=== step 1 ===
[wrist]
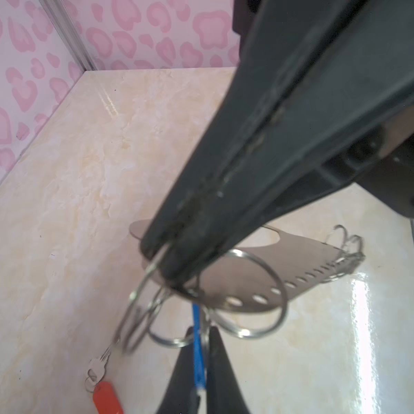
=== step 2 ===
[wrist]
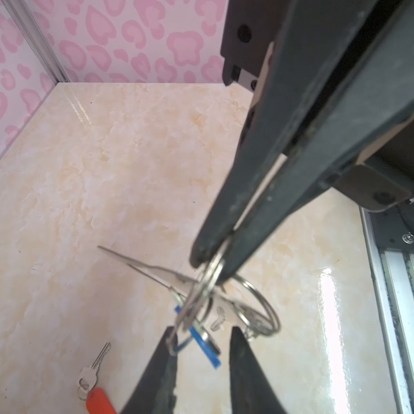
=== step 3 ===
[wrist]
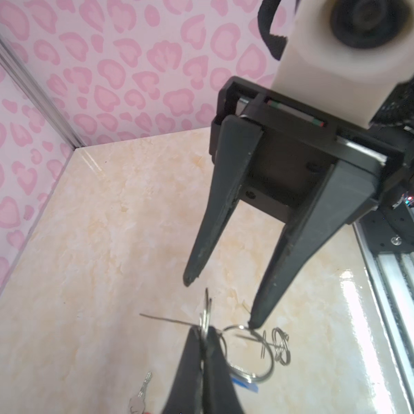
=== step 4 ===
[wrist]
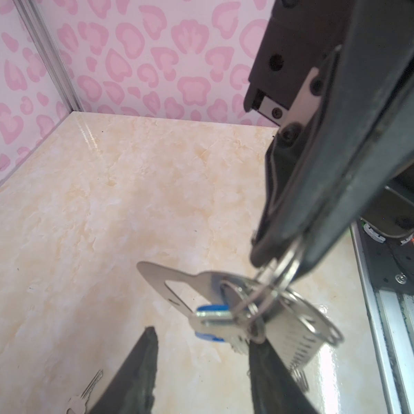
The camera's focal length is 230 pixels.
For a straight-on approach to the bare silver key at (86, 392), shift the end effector 13.5 cm to the left and 22.4 cm down.
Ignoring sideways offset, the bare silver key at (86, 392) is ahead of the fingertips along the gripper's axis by 9.6 cm.
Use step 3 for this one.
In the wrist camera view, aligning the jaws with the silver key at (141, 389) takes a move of 8.3 cm to the left and 28.9 cm down.
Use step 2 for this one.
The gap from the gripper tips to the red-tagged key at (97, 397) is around 26.7 cm.
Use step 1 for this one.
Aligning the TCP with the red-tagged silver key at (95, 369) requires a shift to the left.
